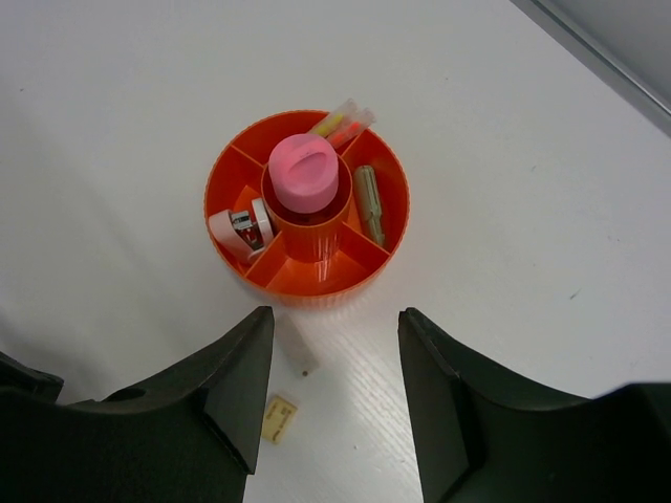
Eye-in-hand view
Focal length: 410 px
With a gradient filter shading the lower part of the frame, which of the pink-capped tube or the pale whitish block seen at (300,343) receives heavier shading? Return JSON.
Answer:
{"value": "the pale whitish block"}
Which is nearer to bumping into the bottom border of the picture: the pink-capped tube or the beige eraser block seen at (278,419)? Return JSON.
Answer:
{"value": "the beige eraser block"}
